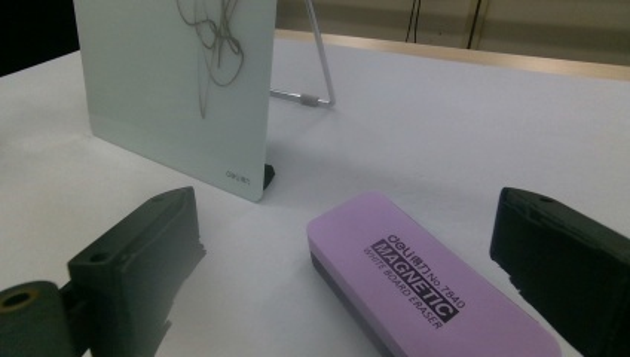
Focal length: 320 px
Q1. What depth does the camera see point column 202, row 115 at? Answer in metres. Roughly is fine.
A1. 0.23 metres

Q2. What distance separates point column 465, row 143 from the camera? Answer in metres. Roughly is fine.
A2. 0.26 metres

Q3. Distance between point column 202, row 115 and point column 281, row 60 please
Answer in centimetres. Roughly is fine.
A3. 23 centimetres

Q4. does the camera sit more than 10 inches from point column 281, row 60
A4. yep

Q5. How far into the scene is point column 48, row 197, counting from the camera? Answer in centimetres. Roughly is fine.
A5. 25 centimetres

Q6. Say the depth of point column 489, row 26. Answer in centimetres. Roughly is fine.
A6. 126 centimetres

